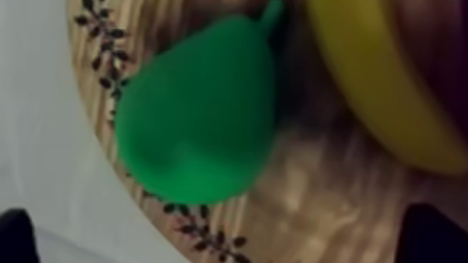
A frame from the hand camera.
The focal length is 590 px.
dist the green toy pear at <199, 113> to the yellow banana at <366, 37> in inches? Number only.
2.7
Does the green toy pear at <199, 113> measure less than 1 inch from side to side?
no
How far into the scene is the green toy pear at <199, 113>, counting from the camera in inches? Number only.
8.8
